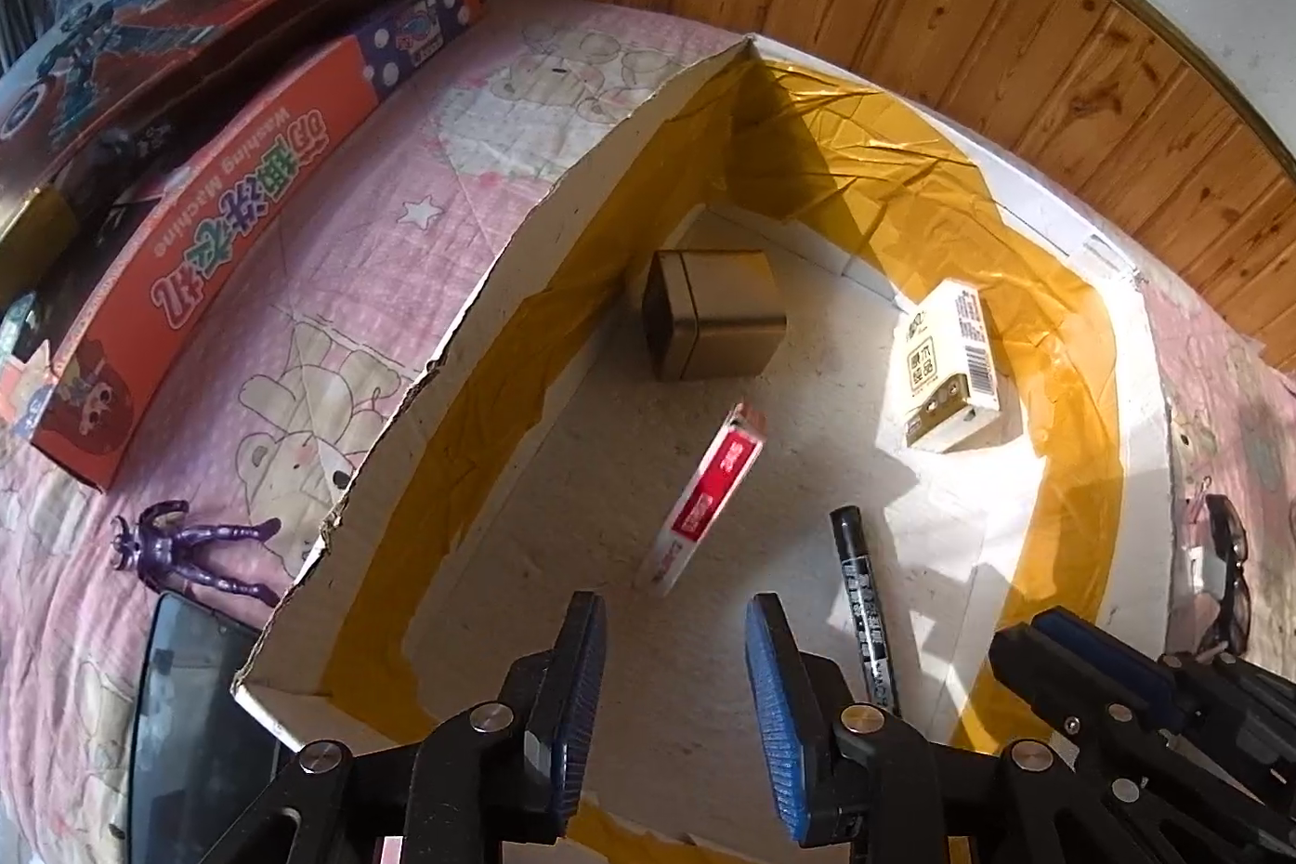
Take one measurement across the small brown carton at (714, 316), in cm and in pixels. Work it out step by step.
True size ≈ 5.9 cm
Edges: (714, 250), (714, 379)
Apparent size = 379 - 250 = 129 px
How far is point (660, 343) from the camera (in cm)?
24.7
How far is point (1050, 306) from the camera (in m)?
0.250
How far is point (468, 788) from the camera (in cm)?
6.3
